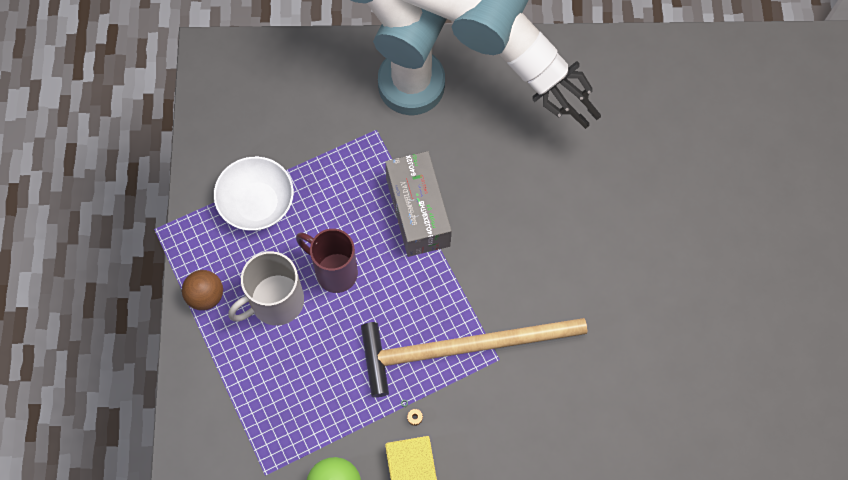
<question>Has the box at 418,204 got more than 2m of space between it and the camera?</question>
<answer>No</answer>
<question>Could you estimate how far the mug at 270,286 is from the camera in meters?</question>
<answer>~1.74m</answer>
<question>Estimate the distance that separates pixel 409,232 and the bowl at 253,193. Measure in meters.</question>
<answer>~0.27m</answer>
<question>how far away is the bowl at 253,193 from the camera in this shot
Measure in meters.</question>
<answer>~1.80m</answer>
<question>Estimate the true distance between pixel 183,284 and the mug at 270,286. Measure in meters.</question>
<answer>~0.13m</answer>
